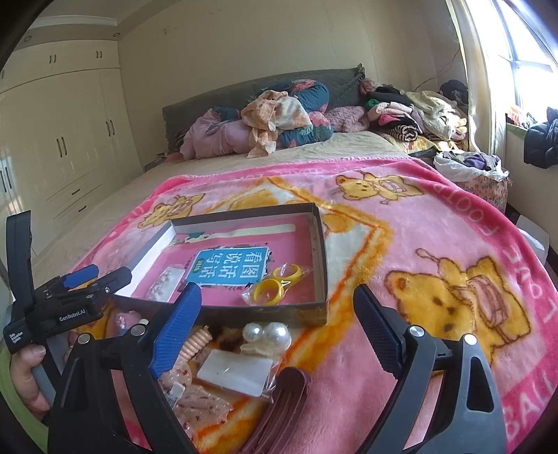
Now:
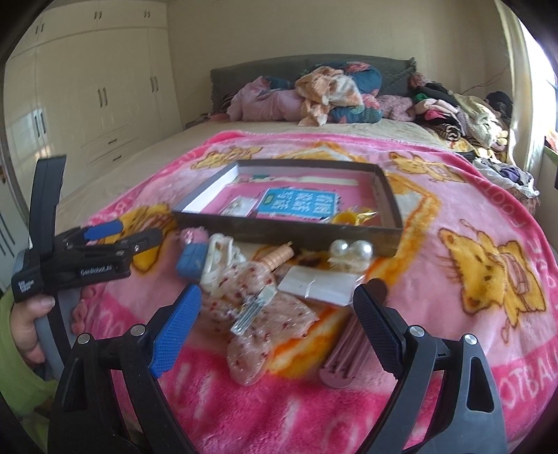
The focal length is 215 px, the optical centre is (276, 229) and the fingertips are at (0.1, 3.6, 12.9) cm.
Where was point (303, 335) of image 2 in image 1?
[222, 421]
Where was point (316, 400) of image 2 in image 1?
out of view
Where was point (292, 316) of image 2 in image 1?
[203, 410]
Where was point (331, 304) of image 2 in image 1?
[245, 394]
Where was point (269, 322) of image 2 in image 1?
[184, 413]
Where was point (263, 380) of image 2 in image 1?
out of view
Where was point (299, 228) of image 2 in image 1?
[215, 311]
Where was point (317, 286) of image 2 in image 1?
[233, 374]
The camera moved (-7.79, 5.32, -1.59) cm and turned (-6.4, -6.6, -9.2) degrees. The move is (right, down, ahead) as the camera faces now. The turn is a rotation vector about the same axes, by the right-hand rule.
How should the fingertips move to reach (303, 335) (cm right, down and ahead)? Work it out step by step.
Same point in image 1: (222, 421)
Lens distortion: too large to triangulate
Depth by eye ≈ 16.9 cm
Right of the camera ≈ 2.3 cm
Down from the camera ≈ 9.2 cm
From the fingertips = (right, down, depth) - fingertips = (2.3, 9.2, 16.9) - (0.1, 3.6, 12.9) = (2.2, 5.6, 4.0) cm
Would closing now pinch that exact spot? no
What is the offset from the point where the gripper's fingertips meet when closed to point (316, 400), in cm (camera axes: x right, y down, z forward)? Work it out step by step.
Same point in image 1: out of view, so can't triangulate
Depth by eye ≈ 12.1 cm
Right of the camera ≈ 3.0 cm
Down from the camera ≈ 12.8 cm
From the fingertips = (right, down, depth) - fingertips = (3.0, 12.8, 12.1) - (0.1, 3.6, 12.9) = (2.9, 9.2, -0.8) cm
Would closing now pinch that exact spot? no
